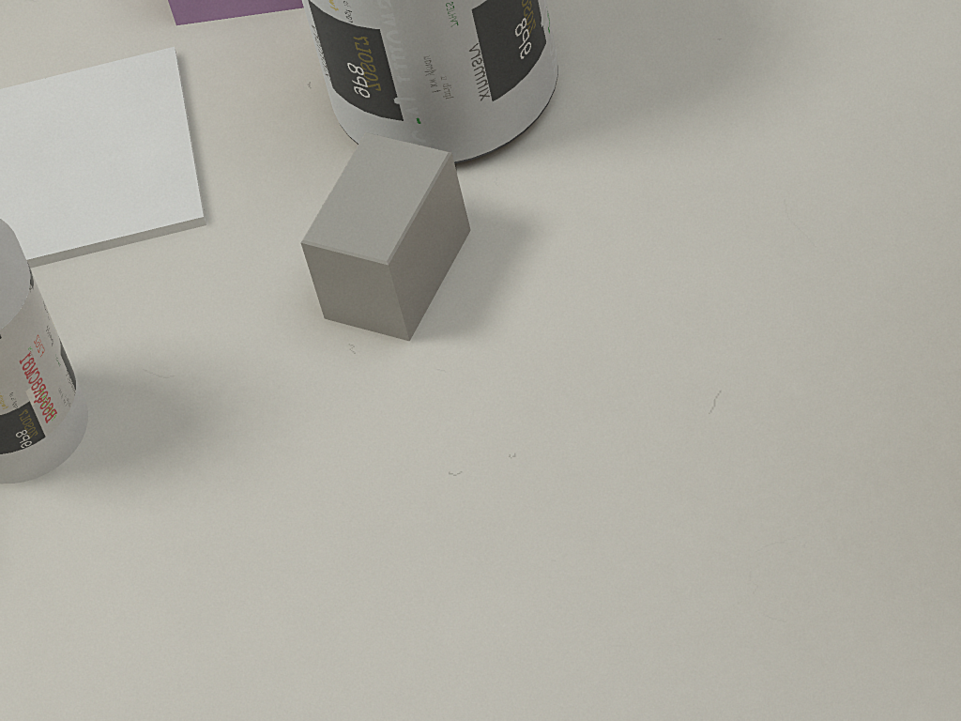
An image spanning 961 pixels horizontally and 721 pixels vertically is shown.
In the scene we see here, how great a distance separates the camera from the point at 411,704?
0.882 meters

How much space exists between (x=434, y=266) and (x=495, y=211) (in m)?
0.035

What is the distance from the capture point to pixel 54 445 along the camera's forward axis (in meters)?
0.946

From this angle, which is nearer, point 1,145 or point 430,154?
point 430,154

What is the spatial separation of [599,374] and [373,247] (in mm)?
77

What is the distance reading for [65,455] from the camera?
95.2cm

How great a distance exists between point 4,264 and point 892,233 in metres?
0.266

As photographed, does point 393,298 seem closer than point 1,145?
Yes

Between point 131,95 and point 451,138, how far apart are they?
11.7 centimetres

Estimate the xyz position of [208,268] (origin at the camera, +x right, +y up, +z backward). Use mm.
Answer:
(-85, 29, -991)

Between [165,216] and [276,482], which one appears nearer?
[276,482]

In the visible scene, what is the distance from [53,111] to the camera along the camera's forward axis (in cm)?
103.8

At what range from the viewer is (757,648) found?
0.876 m

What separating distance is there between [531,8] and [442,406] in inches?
5.05

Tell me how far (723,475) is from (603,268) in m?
0.087

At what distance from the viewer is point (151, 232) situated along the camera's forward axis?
1.000 m

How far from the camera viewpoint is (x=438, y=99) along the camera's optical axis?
38.31 inches

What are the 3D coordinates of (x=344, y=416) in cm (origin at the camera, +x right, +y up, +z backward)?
(-4.0, -1.7, -94.8)

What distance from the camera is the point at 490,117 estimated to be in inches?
38.81

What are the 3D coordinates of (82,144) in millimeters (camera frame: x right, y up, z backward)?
(-129, 70, -1027)

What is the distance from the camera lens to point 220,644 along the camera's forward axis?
904 mm
